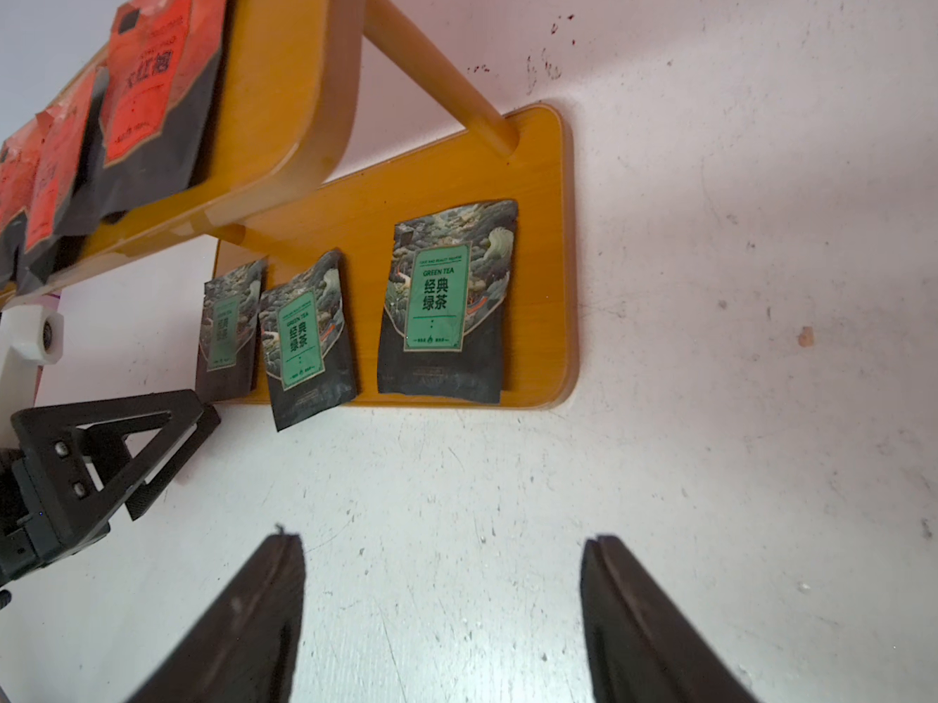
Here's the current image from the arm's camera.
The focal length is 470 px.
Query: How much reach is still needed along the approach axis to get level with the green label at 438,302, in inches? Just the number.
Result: 5.7
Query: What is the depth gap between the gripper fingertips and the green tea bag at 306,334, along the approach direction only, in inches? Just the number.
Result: 7.1
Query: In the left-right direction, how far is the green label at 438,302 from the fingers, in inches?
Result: 0.3 left
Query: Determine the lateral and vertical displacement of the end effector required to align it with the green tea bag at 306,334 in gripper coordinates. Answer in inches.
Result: 3.5 left; 2.3 down
